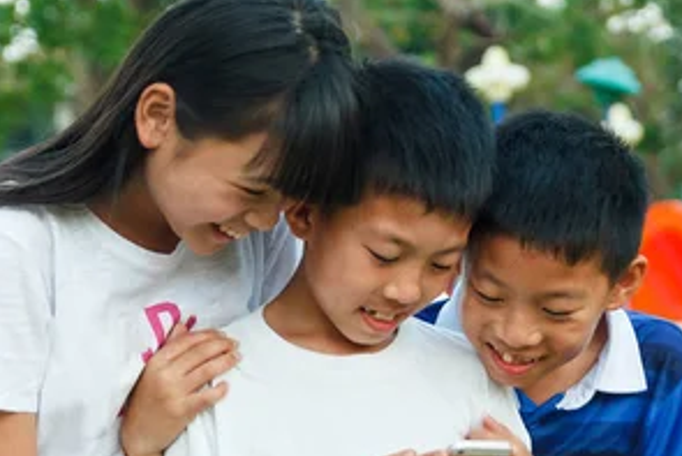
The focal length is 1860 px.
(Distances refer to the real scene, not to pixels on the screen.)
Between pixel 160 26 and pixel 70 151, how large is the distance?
0.55 feet

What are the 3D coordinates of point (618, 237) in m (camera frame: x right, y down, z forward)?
(0.31, 0.01, 2.09)

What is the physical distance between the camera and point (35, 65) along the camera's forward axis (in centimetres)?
1923

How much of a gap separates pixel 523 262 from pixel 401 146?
0.67 ft

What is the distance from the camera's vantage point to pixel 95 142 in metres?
2.01

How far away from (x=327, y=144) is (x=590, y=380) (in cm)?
46

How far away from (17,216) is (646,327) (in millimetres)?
750

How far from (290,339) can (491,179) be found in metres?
0.28

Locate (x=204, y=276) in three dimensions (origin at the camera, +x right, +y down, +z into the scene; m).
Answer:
(-0.15, 0.05, 2.08)

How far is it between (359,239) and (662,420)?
1.51 ft

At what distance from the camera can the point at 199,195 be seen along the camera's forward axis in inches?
76.5

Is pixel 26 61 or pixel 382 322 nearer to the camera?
pixel 382 322

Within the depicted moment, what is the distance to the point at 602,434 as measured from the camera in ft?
7.05

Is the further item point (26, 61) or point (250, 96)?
point (26, 61)

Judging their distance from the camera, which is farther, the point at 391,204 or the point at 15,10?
the point at 15,10

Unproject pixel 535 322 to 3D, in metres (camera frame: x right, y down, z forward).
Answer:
(0.21, 0.10, 2.03)

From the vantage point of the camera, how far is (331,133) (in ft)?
6.34

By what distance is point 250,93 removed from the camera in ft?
6.33

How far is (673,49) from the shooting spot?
2875 centimetres

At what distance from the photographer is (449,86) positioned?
204 centimetres

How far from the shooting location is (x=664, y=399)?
7.06 ft
